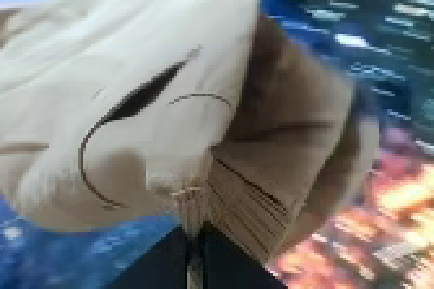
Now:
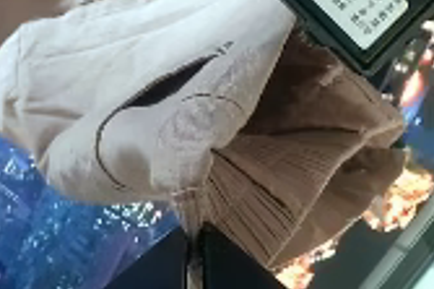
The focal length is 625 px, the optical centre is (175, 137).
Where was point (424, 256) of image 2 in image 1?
out of view
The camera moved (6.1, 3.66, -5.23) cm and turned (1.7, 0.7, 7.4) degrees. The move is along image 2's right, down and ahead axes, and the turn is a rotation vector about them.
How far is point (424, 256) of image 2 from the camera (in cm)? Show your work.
Match in image 1: out of view, so can't triangulate
Depth by eye ≈ 45.3 cm
